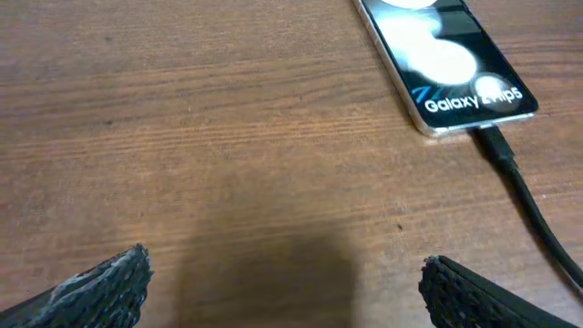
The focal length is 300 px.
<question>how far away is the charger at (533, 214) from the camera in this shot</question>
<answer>That's 5.4 in.</answer>
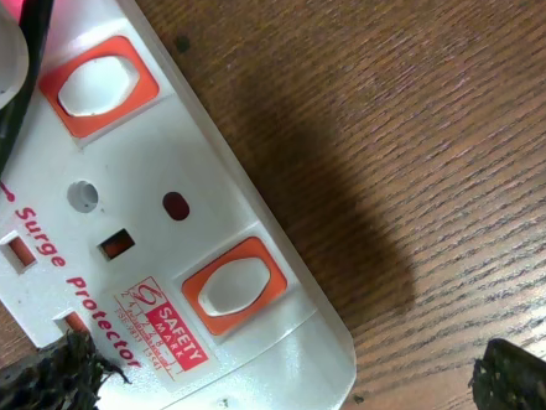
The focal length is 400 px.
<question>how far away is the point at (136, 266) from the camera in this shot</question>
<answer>That's 3.9 in.</answer>
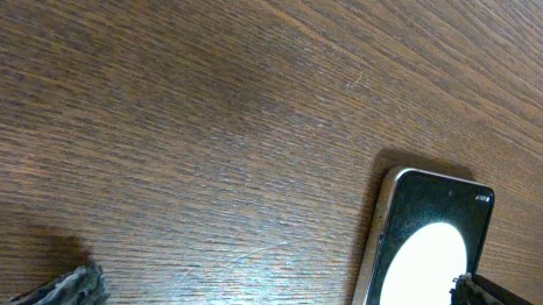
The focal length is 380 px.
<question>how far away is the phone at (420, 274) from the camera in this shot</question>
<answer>That's 6.2 in.</answer>
